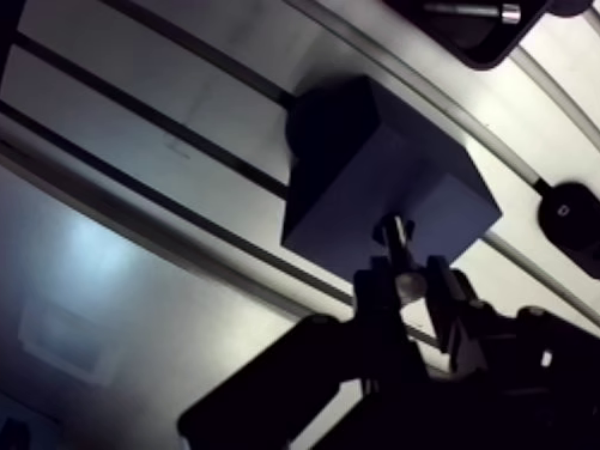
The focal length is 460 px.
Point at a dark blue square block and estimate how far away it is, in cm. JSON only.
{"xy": [381, 166], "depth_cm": 18.8}
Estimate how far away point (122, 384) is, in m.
0.385
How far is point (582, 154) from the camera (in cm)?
26.0
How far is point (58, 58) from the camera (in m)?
0.229
